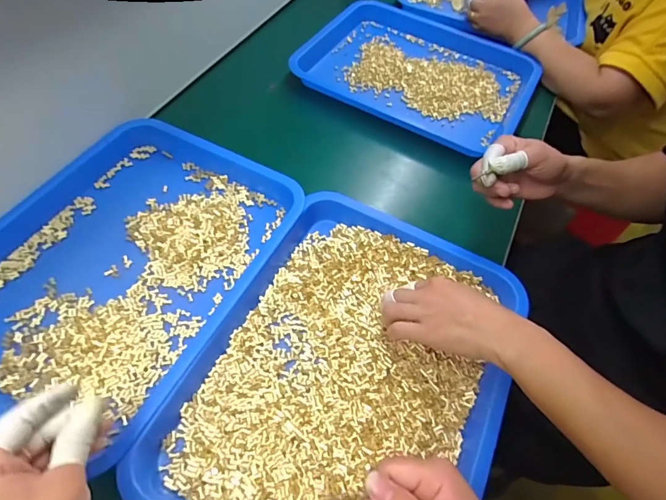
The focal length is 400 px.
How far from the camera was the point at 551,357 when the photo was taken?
325 millimetres

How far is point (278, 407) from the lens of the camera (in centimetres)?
39.9

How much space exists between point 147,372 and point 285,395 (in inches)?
5.65

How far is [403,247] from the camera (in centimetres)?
49.9

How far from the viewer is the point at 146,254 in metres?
0.481

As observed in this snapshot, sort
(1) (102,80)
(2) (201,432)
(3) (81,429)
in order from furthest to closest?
1. (1) (102,80)
2. (2) (201,432)
3. (3) (81,429)

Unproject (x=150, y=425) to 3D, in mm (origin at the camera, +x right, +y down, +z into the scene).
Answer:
(-166, 160, 365)

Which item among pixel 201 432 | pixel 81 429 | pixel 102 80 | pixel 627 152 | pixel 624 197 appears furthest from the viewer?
pixel 627 152

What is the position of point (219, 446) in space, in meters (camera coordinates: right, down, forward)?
(-0.108, 0.186, 0.379)

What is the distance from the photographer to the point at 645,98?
646mm

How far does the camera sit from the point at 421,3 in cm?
83.5

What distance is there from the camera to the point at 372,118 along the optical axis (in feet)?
2.232

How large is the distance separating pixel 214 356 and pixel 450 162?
44.9 centimetres

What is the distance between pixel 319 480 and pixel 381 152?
0.515m

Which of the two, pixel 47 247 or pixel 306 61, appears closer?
pixel 47 247

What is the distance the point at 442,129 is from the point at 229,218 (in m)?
0.372

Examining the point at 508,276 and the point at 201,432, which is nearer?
the point at 201,432

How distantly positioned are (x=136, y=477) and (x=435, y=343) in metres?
0.288

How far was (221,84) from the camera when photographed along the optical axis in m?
0.712

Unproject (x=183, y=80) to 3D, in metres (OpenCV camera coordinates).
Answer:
(-0.244, -0.277, 0.648)

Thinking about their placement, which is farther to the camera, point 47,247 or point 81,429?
point 47,247

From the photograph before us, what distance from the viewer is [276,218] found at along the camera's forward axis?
0.522m

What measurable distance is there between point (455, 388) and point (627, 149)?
28.10 inches
